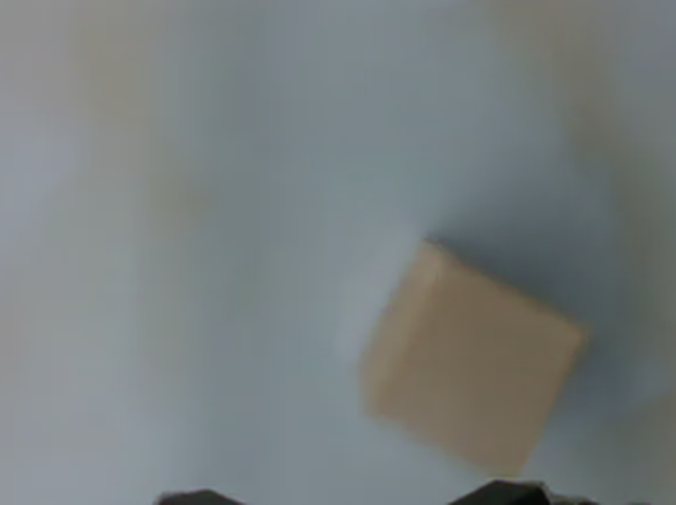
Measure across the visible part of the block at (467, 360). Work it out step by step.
Actual span ≈ 5.9 cm
Edges: (427, 443), (505, 286)
Span in the image = √((505 − 427)² + (443 − 286)²) = 175 px
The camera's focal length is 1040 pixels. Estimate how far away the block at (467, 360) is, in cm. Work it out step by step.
Distance from the camera = focal length × actual span ÷ span in the image = 1040 × 5.9 ÷ 175 = 35.1 cm
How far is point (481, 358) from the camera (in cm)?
35.0
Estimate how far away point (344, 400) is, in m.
0.409
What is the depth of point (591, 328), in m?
0.417
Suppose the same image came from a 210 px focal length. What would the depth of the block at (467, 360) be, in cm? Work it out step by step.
Distance from the camera = focal length × actual span ÷ span in the image = 210 × 5.9 ÷ 175 = 7.1 cm
